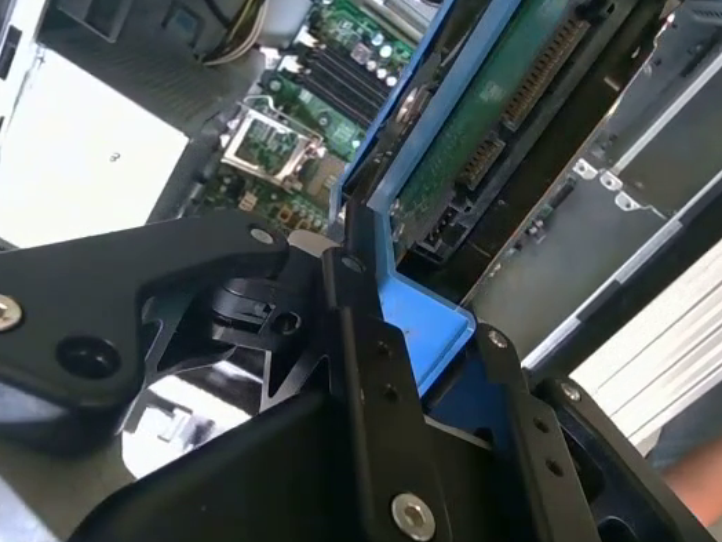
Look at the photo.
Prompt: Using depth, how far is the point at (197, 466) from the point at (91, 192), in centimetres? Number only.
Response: 28.4

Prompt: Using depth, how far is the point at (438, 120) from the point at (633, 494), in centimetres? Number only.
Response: 10.1

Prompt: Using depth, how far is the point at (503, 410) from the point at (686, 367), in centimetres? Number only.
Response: 55.4

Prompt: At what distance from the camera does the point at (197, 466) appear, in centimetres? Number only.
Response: 6.6

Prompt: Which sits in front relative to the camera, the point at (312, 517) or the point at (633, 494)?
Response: point at (312, 517)

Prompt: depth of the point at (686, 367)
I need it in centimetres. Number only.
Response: 54.7

